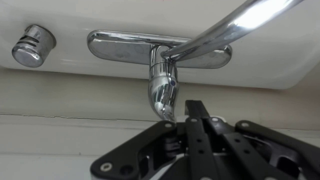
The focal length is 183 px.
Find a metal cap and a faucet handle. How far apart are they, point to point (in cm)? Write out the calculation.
Metal cap: pixel (33, 47), depth ≈ 27.7 cm
Faucet handle: pixel (163, 98), depth ≈ 24.0 cm
Difference across the image ≈ 21.0 cm
Depth difference = 27.7 - 24.0 = 3.7 cm
Distance = sqrt(difference across the image^2 + depth difference^2) = sqrt(21.0^2 + 3.7^2) = 21.3 cm
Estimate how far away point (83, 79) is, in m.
0.387
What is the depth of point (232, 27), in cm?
16.0
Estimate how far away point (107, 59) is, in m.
0.340
